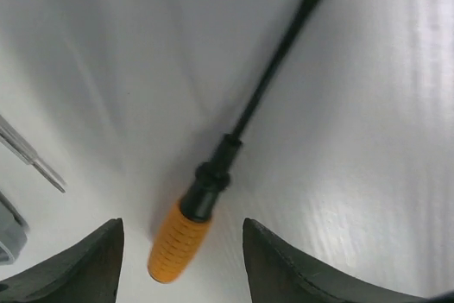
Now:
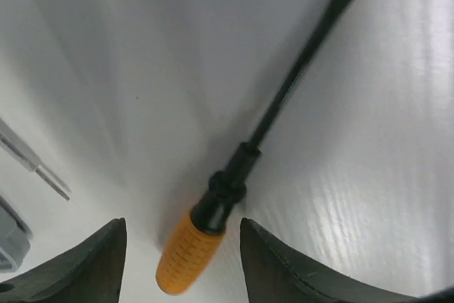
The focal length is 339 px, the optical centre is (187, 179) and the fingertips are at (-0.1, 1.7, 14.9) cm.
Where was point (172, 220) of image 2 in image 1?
[162, 210]
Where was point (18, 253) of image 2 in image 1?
[15, 245]
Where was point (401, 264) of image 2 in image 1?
[384, 258]
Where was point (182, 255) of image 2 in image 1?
[171, 243]
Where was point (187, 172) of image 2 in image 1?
[176, 164]
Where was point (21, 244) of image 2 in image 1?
[18, 237]
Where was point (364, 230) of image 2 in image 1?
[348, 224]
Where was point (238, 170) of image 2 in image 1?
[221, 160]
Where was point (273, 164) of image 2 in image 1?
[256, 155]
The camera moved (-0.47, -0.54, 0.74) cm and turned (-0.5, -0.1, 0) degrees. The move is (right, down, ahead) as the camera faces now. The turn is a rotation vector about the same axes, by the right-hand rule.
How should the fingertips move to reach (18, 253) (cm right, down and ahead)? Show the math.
Match in image 1: (15, 245)
Lens distortion: small
Without the rotation = (15, 245) rotated by (0.5, 0.1, 0) degrees = (16, 242)
Parallax in y = 242 - 253 = -11 px
Pixels from centre = 242 - 179 = 63 px
Depth = (focal length * move down - pixels from centre * move ahead) / parallax = (339 * (-0.54) - 63 * 0.74) / (-11) = (-183.06 - 46.62) / (-11) = -229.68 / (-11) = 20.9 cm
Right of the camera ~ -10.7 cm
Down from the camera ~ 4.7 cm
From the fingertips = (right, down, depth) - fingertips = (-10.7, 4.7, 20.9) - (-0.1, 1.7, 14.9) = (-10.6, 3.0, 6.0) cm
Between the fingers? no
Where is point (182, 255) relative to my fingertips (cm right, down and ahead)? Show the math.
Match in image 1: (171, 243)
Lens distortion: small
Without the rotation = (171, 243) rotated by (0.5, 0.1, 0) degrees = (172, 240)
Parallax in y = 240 - 255 = -15 px
Pixels from centre = 240 - 179 = 61 px
Depth = (focal length * move down - pixels from centre * move ahead) / parallax = (339 * (-0.54) - 61 * 0.74) / (-15) = (-183.06 - 45.14) / (-15) = -228.2 / (-15) = 15.2 cm
Right of the camera = (x - centre x) * depth / focal length = (182 - 187) * 15.2 / 339 = -0.2 cm
Down from the camera = (y - centre y) * depth / focal length = (255 - 179) * 15.2 / 339 = 3.4 cm
From the fingertips = (right, down, depth) - fingertips = (-0.2, 3.4, 15.2) - (-0.1, 1.7, 14.9) = (-0.1, 1.7, 0.3) cm
Between the fingers? maybe
